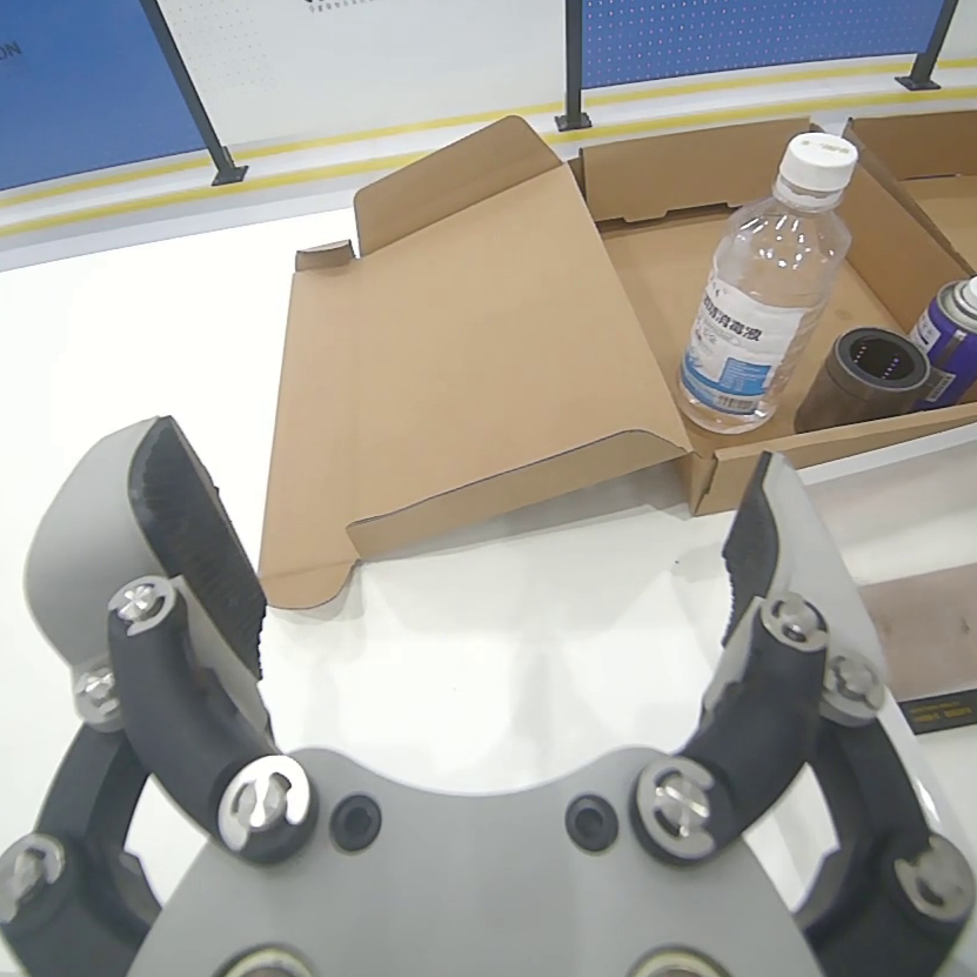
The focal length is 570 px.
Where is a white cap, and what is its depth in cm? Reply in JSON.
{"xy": [821, 161], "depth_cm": 24.1}
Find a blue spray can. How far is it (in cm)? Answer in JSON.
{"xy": [972, 316], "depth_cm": 28.8}
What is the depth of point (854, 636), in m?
0.085
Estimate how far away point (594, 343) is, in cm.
35.9
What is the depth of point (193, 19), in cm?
195.1
